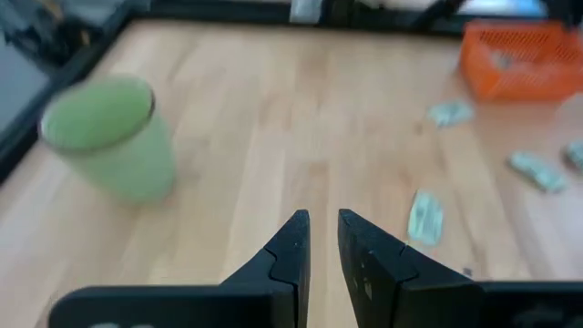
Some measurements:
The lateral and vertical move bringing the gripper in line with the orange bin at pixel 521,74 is 11in to the right and 2in up.
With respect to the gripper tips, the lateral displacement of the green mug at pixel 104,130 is 7in to the left.
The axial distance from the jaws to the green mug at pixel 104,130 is 7in.
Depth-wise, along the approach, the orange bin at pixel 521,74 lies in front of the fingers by 11in.
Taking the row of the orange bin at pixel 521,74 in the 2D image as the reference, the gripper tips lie below it.
